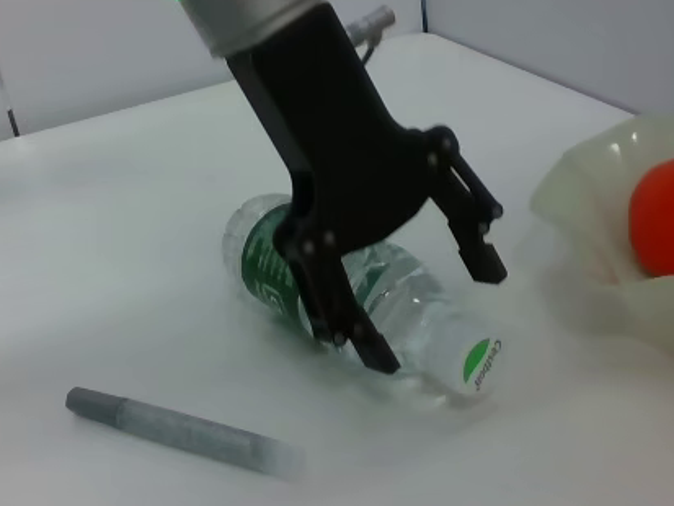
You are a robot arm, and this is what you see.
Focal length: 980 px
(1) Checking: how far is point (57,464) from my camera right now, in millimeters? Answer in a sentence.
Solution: Relative to the camera, point (57,464) sits at a depth of 454 millimeters.
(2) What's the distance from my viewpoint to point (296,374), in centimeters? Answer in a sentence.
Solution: The depth of point (296,374) is 49.4 centimeters.
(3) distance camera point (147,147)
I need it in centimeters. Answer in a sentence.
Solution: Point (147,147) sits 79.2 centimeters from the camera.
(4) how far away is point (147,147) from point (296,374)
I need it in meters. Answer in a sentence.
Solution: The segment joining point (296,374) and point (147,147) has a length of 0.357 meters.
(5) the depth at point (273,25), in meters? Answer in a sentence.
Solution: Point (273,25) has a depth from the camera of 0.352 meters.
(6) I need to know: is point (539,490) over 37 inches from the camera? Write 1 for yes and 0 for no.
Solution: 0
